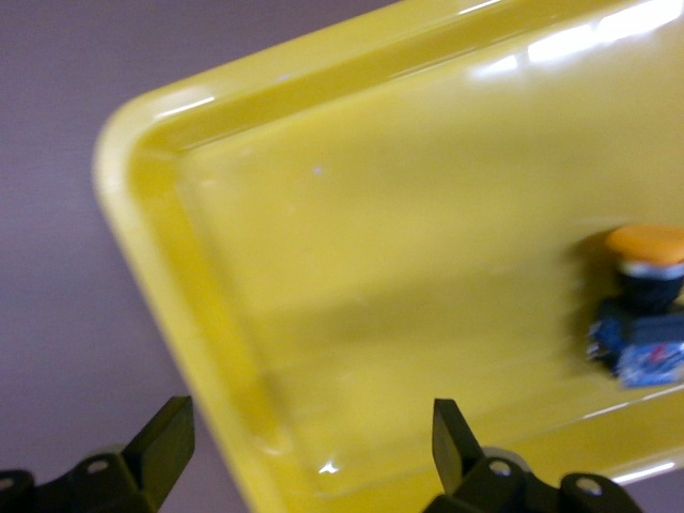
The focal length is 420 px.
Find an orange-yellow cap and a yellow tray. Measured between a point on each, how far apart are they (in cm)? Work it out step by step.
Orange-yellow cap: at (656, 245), depth ≈ 19.9 cm
Yellow tray: at (359, 214), depth ≈ 21.3 cm
Gap across the image ≈ 14.5 cm
Depth gap = 21.3 - 19.9 = 1.4 cm
Total distance = sqrt(gap across the image^2 + depth gap^2) = sqrt(14.5^2 + 1.4^2) = 14.6 cm
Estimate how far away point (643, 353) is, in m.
0.21
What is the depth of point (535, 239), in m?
0.22
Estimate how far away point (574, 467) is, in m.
0.23
